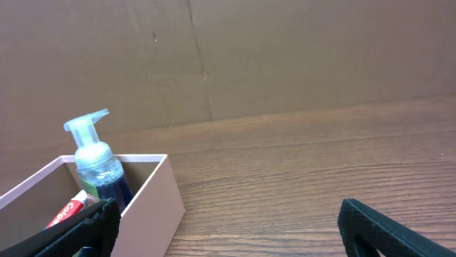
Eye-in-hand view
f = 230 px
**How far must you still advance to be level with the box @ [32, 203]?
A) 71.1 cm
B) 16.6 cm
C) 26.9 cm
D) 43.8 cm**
B

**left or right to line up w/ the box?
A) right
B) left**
B

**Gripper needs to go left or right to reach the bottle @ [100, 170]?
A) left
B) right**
A

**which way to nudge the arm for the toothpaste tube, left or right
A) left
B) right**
A

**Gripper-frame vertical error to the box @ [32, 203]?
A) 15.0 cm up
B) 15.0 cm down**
B

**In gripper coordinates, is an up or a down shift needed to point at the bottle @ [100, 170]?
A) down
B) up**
A

